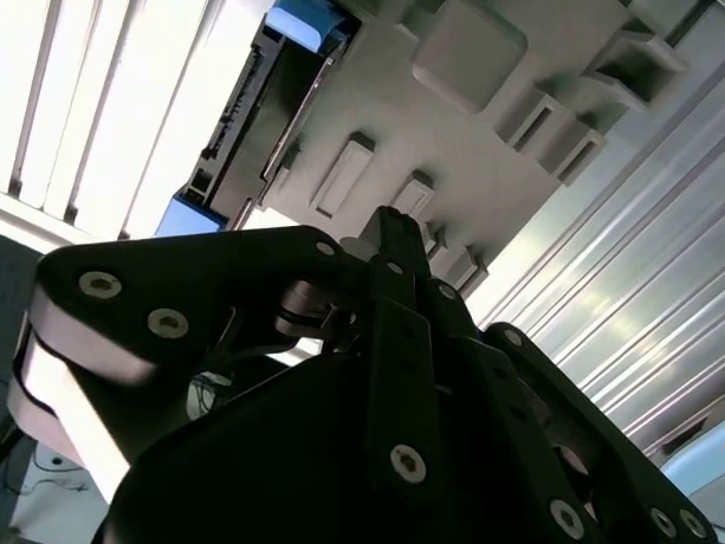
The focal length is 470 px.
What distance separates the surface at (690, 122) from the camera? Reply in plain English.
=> From the lens, the surface at (690, 122) is about 297 millimeters away.
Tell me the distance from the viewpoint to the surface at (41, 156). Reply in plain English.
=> From where the picture was taken, the surface at (41, 156) is about 315 millimeters away.
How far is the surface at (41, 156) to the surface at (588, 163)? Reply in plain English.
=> The surface at (41, 156) and the surface at (588, 163) sit about 359 millimeters from each other.
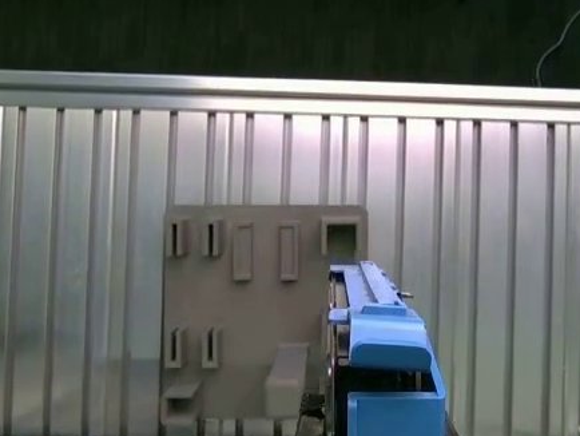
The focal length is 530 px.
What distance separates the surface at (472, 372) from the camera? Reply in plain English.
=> From the lens, the surface at (472, 372) is about 540 millimeters away.
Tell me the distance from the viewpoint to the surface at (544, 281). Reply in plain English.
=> From where the picture was taken, the surface at (544, 281) is about 532 millimeters away.
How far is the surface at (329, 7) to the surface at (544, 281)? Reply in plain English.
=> The surface at (329, 7) and the surface at (544, 281) sit about 1022 millimeters from each other.
